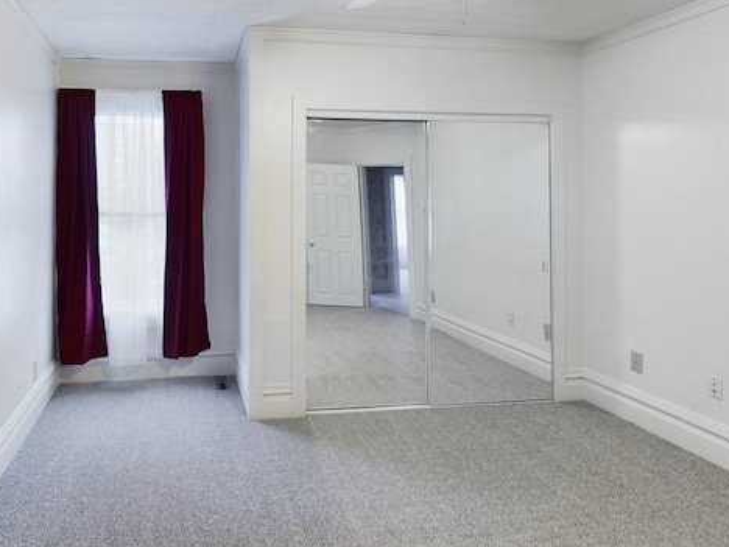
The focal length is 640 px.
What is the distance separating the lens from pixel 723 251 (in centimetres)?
332

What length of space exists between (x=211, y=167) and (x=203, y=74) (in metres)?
0.68

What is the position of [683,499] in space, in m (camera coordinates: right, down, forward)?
(1.37, 0.98, 2.83)

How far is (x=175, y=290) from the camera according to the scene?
4.68 metres

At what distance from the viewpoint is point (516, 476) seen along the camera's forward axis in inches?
120

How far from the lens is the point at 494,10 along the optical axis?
3.63 meters

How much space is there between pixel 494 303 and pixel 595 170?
1056 millimetres

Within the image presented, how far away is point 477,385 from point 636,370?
0.97 meters

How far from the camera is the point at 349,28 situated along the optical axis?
12.8 ft

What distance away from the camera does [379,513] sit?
2586mm

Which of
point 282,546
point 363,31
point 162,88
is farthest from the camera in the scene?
point 162,88

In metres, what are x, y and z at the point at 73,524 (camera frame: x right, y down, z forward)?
(-1.15, 0.99, 2.40)

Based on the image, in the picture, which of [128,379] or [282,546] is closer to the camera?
[282,546]

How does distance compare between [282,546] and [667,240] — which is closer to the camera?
[282,546]

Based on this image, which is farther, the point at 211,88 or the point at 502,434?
the point at 211,88

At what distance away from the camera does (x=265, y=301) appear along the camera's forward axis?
3890 millimetres

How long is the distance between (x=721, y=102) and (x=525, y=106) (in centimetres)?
122

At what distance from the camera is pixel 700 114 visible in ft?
11.4

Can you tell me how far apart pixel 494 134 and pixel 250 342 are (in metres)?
2.09

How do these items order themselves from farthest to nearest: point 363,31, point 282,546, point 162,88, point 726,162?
1. point 162,88
2. point 363,31
3. point 726,162
4. point 282,546

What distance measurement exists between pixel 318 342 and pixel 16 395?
1763 millimetres

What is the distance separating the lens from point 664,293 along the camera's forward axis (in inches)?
147

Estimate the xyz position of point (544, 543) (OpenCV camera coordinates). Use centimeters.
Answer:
(66, 100, 238)
